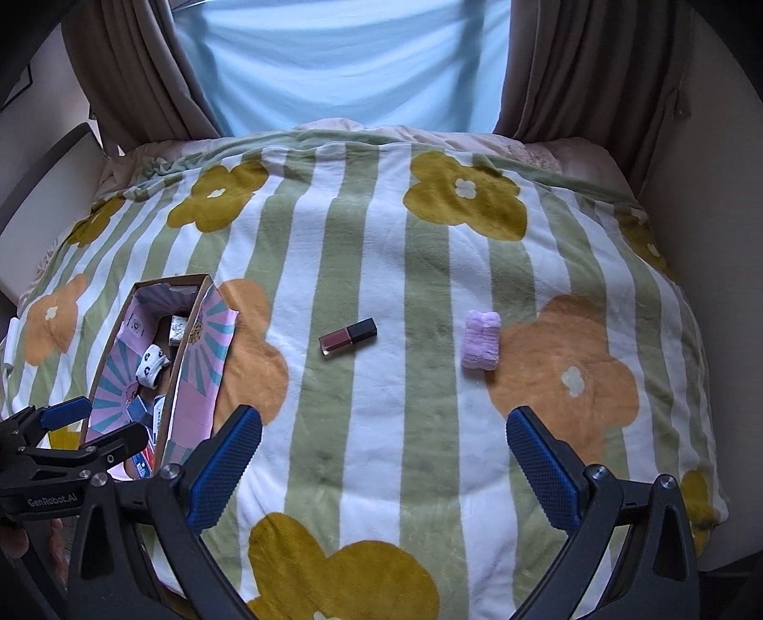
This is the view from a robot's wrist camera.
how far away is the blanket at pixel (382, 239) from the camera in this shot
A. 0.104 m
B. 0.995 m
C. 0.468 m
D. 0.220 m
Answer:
C
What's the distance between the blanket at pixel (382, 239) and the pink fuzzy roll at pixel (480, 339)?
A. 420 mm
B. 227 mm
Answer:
B
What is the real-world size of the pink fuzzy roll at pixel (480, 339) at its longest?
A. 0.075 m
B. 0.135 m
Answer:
A
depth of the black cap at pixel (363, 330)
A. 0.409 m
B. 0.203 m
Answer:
A
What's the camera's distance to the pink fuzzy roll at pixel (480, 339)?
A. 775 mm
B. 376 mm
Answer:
B
